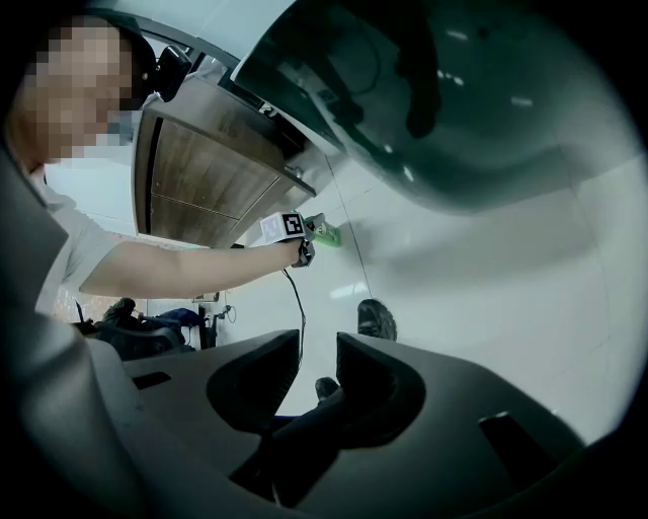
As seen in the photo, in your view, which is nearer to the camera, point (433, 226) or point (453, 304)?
point (453, 304)

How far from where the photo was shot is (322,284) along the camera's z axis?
2.079 feet

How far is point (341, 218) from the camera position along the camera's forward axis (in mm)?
617

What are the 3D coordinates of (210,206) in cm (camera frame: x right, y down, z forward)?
(-52.0, -24.0, 60.7)

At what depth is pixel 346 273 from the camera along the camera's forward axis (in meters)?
0.569

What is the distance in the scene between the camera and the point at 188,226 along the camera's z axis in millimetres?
679

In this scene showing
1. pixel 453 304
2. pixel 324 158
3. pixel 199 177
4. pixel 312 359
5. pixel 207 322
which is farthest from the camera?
pixel 207 322

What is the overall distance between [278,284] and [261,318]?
0.286m

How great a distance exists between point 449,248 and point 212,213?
3.184 ft

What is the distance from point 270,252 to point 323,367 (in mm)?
535

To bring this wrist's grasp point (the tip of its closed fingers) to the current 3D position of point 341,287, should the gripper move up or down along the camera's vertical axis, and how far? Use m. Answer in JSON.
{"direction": "down", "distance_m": 0.061}

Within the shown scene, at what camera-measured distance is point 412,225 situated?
43.9cm

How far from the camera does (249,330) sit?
38.42 inches

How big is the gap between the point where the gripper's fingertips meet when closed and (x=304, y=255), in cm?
32.1

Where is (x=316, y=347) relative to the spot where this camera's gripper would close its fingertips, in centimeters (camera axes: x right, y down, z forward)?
(-1.3, 33.2, 49.7)

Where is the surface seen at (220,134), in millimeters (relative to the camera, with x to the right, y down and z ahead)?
(-325, -397, 360)

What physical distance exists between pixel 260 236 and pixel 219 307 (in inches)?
42.45

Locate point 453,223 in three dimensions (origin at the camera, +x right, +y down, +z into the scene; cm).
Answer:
(38.4, -9.9, 36.0)

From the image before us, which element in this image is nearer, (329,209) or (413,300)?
(413,300)

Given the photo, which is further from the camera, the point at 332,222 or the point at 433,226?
the point at 332,222

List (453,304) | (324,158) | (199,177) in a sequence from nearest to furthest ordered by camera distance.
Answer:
(453,304)
(199,177)
(324,158)

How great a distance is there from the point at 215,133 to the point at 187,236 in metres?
0.671

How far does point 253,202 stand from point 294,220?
41.5 centimetres

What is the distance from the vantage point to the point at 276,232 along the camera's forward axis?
1.181 ft

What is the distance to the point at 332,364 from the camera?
543 mm

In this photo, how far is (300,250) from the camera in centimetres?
41.3

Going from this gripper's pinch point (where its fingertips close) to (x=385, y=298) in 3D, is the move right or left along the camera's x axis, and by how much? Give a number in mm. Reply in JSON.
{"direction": "right", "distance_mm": 214}
